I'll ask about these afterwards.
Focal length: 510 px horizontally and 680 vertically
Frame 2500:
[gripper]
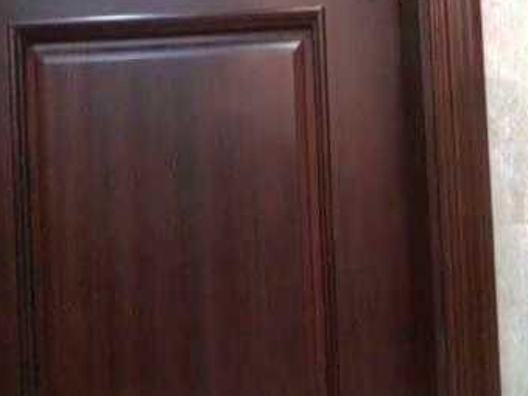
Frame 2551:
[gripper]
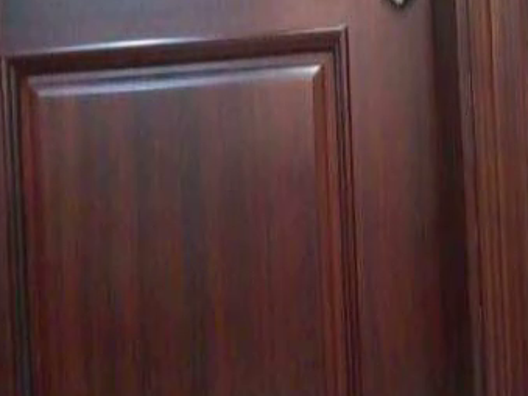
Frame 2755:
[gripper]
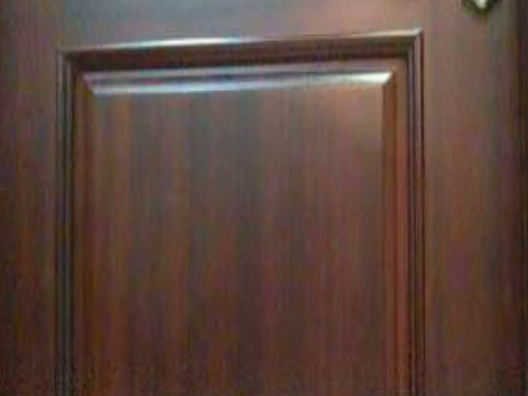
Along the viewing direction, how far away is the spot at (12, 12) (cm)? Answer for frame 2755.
69.4
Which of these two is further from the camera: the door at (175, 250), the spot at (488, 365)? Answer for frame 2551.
door at (175, 250)
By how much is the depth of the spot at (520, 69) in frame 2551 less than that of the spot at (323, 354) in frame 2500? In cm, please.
18.8
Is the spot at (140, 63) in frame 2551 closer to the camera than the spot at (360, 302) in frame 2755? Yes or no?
No.
